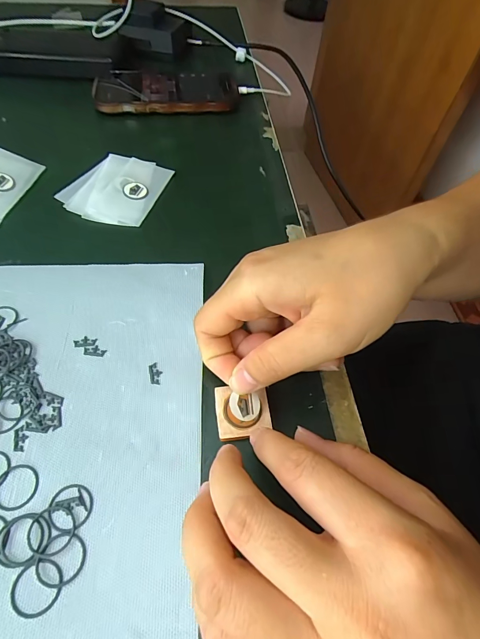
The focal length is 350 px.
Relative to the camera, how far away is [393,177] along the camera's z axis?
4.022ft

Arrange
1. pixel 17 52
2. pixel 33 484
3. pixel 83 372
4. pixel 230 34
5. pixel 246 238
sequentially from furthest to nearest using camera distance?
pixel 230 34 → pixel 17 52 → pixel 246 238 → pixel 83 372 → pixel 33 484

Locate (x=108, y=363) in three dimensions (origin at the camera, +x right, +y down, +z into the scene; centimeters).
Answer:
(-7.9, 2.6, 21.3)

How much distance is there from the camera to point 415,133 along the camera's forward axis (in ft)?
3.55

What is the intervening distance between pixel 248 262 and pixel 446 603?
14.2cm

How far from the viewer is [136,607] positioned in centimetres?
15.3

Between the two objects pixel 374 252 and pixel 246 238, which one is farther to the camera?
pixel 246 238

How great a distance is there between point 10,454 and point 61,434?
0.03 metres

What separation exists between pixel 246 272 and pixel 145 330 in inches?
3.55

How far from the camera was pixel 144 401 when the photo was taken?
0.663 ft

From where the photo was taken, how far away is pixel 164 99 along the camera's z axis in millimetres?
365

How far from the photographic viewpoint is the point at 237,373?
0.615 ft

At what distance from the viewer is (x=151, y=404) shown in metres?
0.20

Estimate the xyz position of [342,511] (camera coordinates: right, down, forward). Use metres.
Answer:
(0.034, 0.064, 0.117)

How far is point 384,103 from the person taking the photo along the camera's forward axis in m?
1.02

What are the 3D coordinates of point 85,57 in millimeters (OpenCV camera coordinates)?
(-172, -292, 393)

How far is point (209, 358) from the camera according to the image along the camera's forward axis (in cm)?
19.6

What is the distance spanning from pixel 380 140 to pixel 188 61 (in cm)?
87.7

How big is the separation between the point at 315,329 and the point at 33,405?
0.16 metres

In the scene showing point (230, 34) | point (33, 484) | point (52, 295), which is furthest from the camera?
point (230, 34)

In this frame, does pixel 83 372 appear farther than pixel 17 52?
No

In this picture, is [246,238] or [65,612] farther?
[246,238]

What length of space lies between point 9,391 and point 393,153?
1279 millimetres
